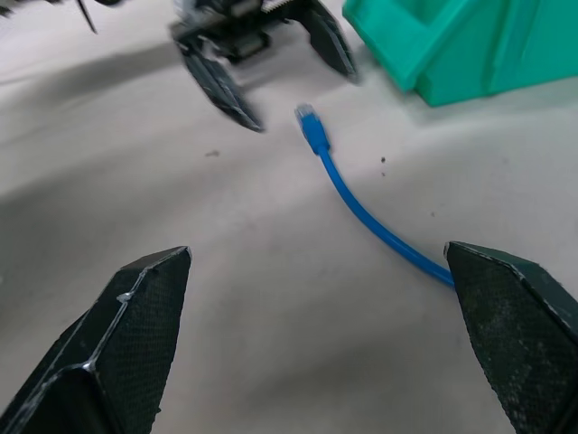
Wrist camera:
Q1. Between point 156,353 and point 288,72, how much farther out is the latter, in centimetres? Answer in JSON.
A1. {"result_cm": 18.3}

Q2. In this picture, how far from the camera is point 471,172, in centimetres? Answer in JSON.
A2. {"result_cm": 16.5}

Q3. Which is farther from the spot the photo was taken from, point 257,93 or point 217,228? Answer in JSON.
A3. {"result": "point 257,93"}

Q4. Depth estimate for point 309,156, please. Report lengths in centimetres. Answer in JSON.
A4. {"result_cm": 19.3}

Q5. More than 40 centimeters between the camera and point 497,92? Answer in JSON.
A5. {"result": false}

